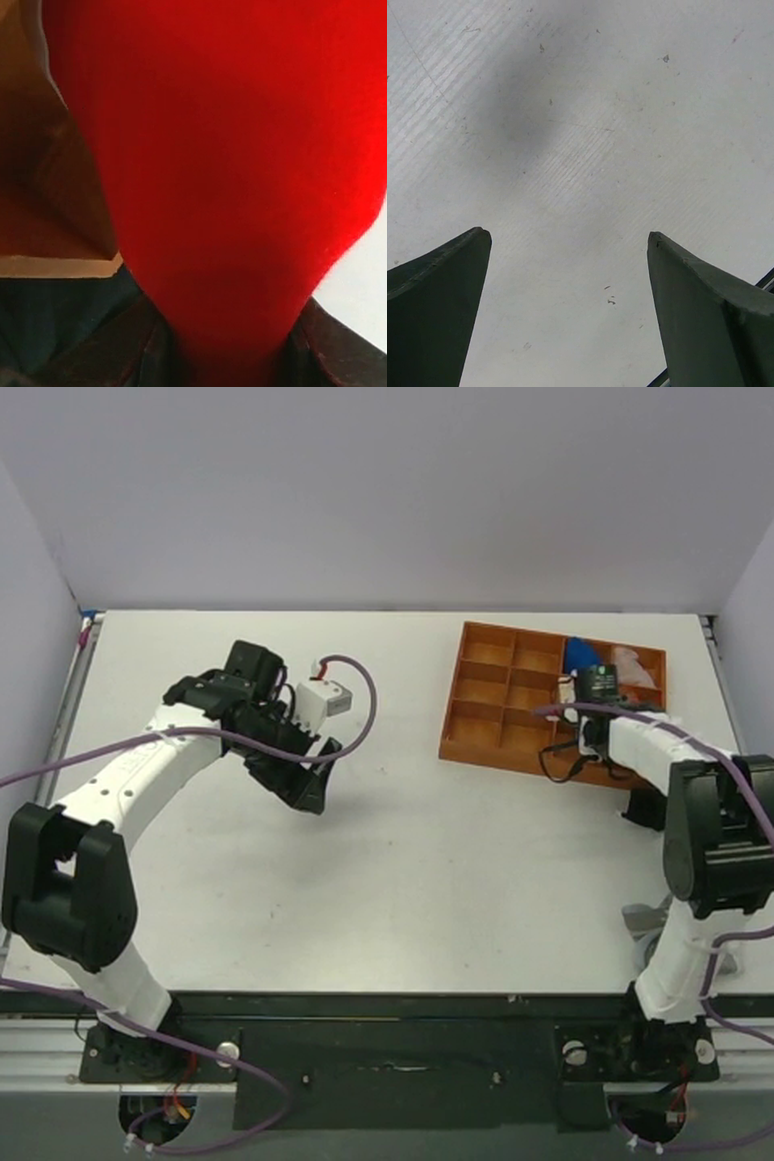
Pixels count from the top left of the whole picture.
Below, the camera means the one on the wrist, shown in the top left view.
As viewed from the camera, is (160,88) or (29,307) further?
(29,307)

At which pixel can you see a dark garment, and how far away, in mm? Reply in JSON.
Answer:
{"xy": [4, 323], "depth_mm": 160}

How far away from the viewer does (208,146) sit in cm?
8.5

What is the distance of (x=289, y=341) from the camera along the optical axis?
0.258 feet

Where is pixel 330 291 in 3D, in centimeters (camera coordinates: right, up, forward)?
(9.3, -6.6, 33.0)

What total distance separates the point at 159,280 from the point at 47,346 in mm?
98

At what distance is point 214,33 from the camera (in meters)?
0.08

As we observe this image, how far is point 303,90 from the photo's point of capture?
81mm

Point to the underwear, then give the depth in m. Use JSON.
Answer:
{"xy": [247, 145], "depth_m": 0.084}

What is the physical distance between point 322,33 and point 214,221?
37 mm

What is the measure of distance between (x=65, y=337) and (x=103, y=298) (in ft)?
0.06

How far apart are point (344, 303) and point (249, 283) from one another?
0.840ft

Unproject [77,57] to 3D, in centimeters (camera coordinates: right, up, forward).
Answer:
(-2.0, 2.4, 9.2)

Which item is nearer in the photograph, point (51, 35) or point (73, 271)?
point (51, 35)

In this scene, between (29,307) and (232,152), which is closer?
(232,152)

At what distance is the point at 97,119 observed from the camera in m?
0.09

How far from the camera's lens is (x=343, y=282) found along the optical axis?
1.068 ft

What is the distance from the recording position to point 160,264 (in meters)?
0.10

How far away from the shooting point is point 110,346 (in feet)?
0.26
